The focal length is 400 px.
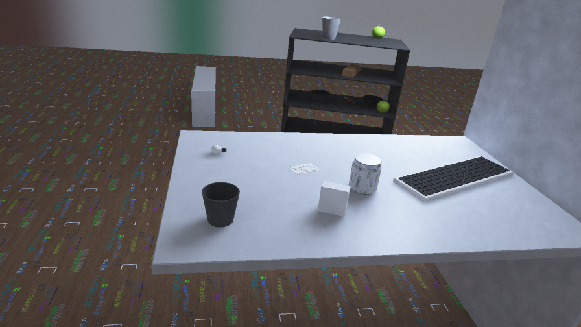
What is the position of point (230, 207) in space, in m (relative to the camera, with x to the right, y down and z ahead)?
(-0.140, 0.102, 0.929)

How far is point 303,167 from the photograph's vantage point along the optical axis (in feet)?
4.15

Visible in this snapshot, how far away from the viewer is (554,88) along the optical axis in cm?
121.1

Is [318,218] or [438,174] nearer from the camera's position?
[318,218]

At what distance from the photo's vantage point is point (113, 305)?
4.906ft

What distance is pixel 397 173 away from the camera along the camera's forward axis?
4.234 ft

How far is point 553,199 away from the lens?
47.76 inches

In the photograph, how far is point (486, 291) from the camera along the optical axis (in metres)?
1.51

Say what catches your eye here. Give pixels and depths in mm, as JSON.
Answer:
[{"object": "card", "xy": [303, 168], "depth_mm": 1263}, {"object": "cup", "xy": [220, 209], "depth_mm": 921}, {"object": "jar", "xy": [365, 174], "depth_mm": 1117}, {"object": "keyboard", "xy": [451, 178], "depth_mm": 1258}]

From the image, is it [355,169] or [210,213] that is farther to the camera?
[355,169]

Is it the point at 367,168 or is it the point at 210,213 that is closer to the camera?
the point at 210,213

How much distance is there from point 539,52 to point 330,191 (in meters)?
0.85

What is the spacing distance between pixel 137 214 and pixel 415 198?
1.43m

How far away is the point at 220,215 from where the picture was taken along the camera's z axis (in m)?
0.93

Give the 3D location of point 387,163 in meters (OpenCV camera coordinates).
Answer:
(0.329, -0.001, 1.353)

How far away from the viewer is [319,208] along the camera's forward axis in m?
1.05

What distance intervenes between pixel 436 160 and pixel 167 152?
182.7cm

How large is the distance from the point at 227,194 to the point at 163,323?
2.437ft
